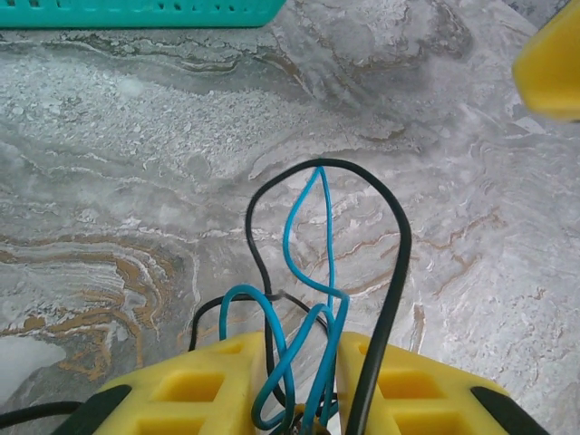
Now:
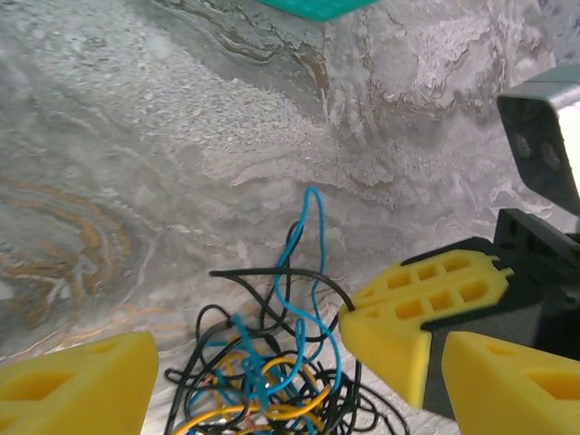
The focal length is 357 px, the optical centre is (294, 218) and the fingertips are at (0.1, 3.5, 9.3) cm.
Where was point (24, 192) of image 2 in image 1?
[45, 248]
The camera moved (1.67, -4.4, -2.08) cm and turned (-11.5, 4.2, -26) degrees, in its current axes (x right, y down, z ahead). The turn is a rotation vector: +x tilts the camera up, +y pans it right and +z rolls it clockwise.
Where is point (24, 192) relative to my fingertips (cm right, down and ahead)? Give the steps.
In image 1: (45, 248)
Lens distortion: small
With the camera's turn undone = (45, 248) rotated by (11.5, -4.2, 26) degrees = (25, 49)
Parallax in y = 49 − 192 = -143 px
Pixels from centre = 49 − 218 = -169 px
Depth = (focal length × move down − pixels from centre × move ahead) ÷ parallax = (357 × (-4.4) − (-169) × (-2.08)) ÷ (-143) = (-1570.8 − 351.52) ÷ (-143) = -1922.32 ÷ (-143) = 13.4 cm
Right of the camera ≈ -10.3 cm
Down from the camera ≈ -1.0 cm
From the fingertips = (right, down, depth) − fingertips = (-10.3, -1.0, 13.4) − (0.1, 3.5, 9.3) = (-10.4, -4.5, 4.1) cm
Between the fingers? no
